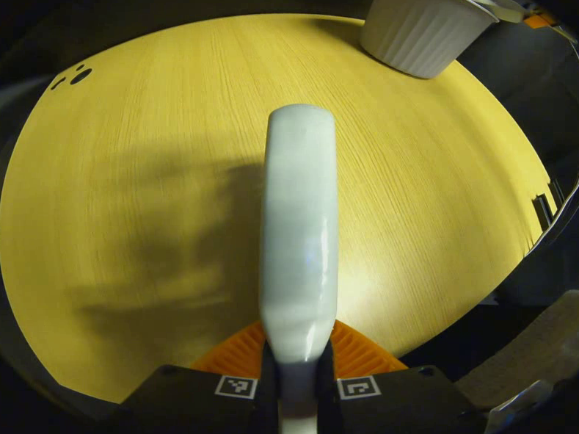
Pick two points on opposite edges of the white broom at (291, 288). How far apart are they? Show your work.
Real size ≈ 3.5 cm
Endpoints: (260, 288), (337, 288)
Apparent size = 337 - 260 = 77 px
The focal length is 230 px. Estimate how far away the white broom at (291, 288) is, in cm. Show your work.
Distance from the camera = focal length * real size / apparent size = 230 * 3.5 / 77 = 10.5 cm
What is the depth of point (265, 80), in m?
0.247
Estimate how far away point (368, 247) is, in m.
0.211
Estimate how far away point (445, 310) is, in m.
0.204
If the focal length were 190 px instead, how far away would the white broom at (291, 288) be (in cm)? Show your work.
Distance from the camera = focal length * real size / apparent size = 190 * 3.5 / 77 = 8.6 cm
